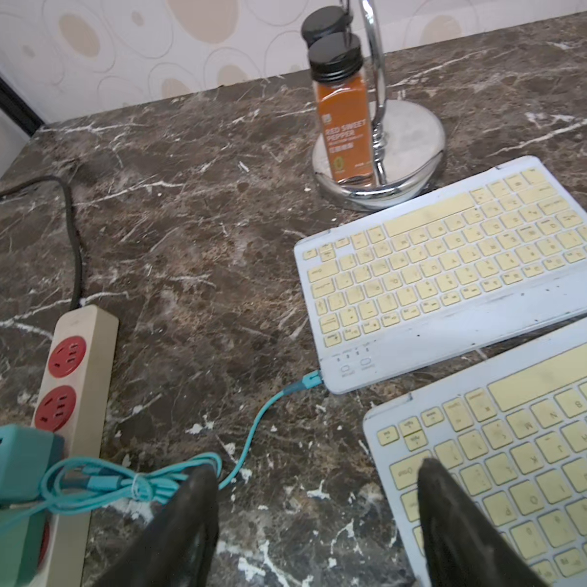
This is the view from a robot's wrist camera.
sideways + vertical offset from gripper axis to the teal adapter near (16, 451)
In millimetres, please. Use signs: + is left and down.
199, 96
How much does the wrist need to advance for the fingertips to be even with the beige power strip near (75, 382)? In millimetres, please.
157
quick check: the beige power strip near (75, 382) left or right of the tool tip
left
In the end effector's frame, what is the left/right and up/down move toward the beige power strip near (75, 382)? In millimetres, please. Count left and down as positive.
211, 105
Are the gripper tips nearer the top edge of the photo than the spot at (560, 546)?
yes
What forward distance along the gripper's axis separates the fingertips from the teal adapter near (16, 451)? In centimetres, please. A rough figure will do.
8
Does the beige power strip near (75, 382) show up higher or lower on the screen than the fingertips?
higher
